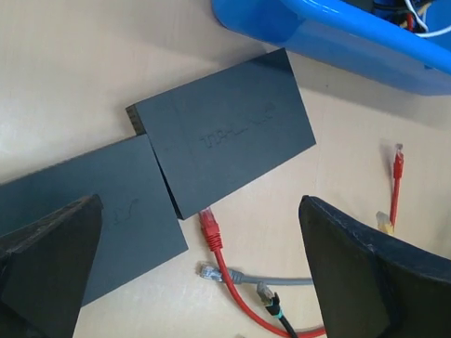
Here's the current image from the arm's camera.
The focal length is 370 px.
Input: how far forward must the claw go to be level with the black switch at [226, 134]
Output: 13.2cm.
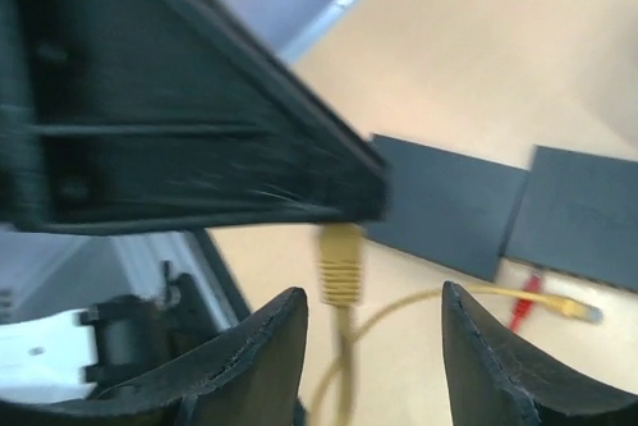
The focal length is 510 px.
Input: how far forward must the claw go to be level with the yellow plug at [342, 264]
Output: 0.6cm.
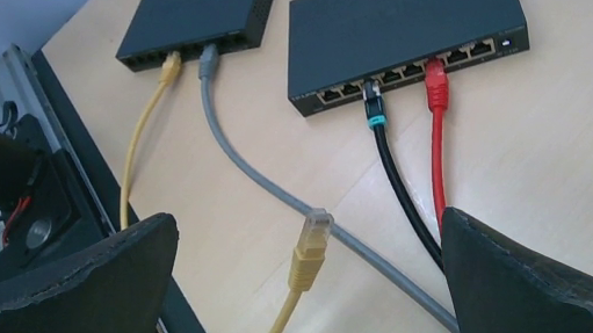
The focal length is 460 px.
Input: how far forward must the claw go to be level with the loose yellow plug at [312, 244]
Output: 2.3cm.
